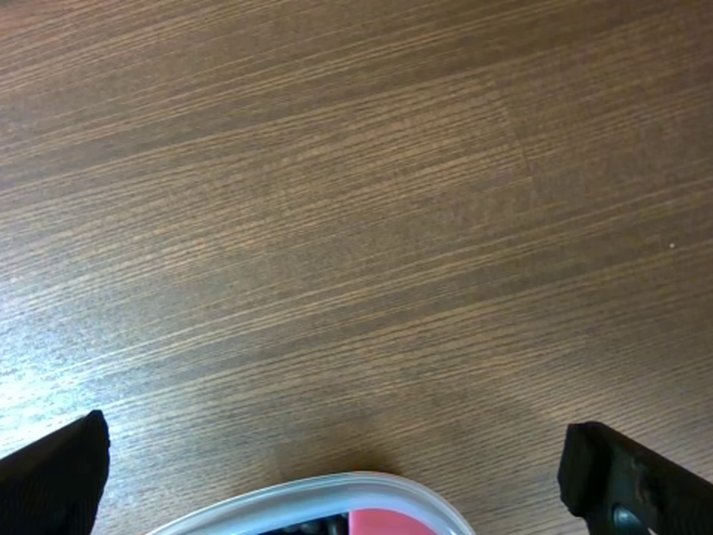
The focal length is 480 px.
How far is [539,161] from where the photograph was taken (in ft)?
0.82

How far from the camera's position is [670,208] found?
0.25 m

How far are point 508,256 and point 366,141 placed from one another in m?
0.10

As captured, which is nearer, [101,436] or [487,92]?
[101,436]

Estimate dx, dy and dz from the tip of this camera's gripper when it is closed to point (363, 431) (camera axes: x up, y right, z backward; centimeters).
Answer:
(-4.8, 0.6, -14.8)

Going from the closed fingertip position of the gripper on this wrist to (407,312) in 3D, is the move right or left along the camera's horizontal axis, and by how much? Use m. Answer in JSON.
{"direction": "right", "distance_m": 0.029}

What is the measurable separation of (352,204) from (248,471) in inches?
5.80

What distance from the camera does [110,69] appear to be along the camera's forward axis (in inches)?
10.48

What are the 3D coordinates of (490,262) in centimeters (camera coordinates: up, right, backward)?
(0.3, 6.8, -24.7)

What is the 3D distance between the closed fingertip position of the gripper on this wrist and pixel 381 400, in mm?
153

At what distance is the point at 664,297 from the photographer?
0.24m

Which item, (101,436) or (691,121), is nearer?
(101,436)

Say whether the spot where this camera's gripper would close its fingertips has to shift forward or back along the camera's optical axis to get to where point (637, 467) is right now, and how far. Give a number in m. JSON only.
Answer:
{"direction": "back", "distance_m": 0.018}

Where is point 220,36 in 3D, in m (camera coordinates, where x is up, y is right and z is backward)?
(0.129, -0.076, -0.265)

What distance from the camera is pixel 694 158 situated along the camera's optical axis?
0.25 meters

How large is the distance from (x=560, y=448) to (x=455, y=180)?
0.14 m

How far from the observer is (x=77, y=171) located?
262mm

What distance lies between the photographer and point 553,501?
23.6 centimetres

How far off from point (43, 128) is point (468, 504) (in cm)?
30.4

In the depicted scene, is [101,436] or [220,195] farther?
[220,195]

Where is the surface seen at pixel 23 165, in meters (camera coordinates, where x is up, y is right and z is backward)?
(0.057, -0.188, -0.263)

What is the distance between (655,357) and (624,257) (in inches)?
2.01

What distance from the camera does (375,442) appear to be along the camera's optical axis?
24.2 centimetres

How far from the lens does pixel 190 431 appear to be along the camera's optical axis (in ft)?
0.81

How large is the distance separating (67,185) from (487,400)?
0.25 meters
